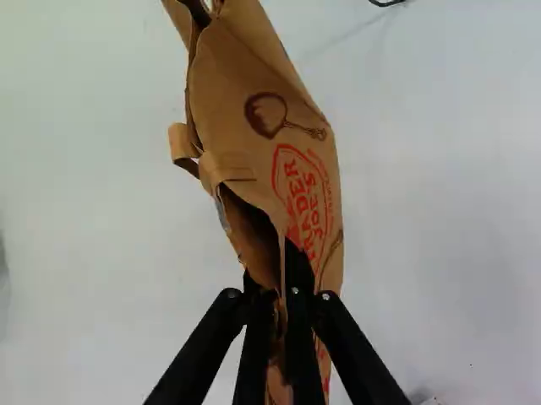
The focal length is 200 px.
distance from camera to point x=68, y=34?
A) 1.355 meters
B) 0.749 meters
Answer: B
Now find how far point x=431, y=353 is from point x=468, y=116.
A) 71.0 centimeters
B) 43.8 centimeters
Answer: A
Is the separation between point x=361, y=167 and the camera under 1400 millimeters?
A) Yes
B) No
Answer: A
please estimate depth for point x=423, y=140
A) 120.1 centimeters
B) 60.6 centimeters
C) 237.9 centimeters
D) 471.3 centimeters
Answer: B
